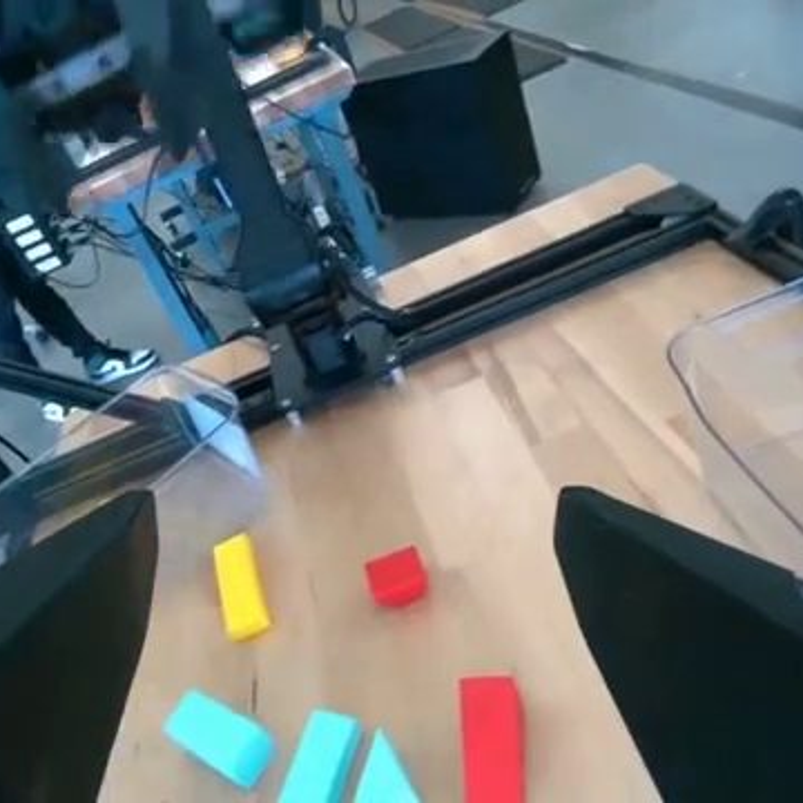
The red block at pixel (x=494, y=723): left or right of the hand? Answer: Right.
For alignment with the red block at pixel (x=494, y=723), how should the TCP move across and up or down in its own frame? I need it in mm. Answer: 94 millimeters right and 246 millimeters down.
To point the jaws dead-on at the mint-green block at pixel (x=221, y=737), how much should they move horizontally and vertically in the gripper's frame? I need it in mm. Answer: 58 millimeters left and 289 millimeters down.
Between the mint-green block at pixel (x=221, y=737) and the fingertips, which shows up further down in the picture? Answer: The mint-green block at pixel (x=221, y=737).
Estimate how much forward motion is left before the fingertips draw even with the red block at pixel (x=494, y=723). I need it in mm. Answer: Approximately 207 millimeters.
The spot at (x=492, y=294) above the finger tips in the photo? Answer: Yes.
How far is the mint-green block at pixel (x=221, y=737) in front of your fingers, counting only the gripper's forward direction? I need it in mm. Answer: Approximately 239 millimeters.
